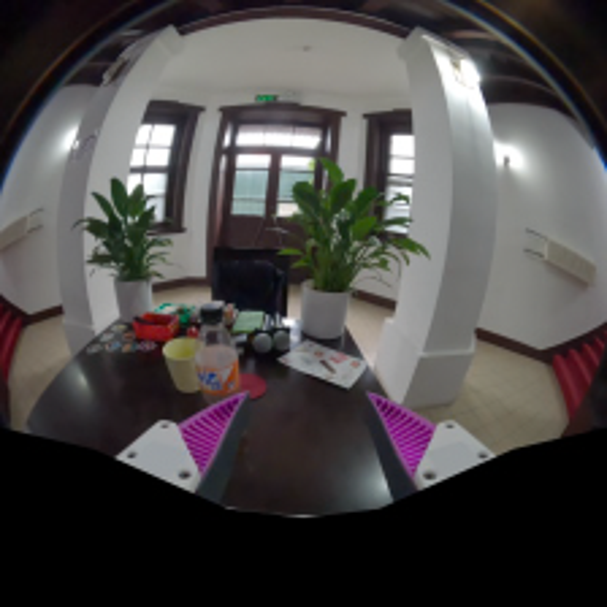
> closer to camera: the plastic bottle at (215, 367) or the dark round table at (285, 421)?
the plastic bottle
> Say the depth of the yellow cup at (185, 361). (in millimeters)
416 millimeters
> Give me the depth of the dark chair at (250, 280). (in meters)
1.192 meters
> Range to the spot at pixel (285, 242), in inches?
146.3 inches
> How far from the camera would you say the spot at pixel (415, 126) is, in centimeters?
111.0 centimeters
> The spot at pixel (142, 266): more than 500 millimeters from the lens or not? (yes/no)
yes
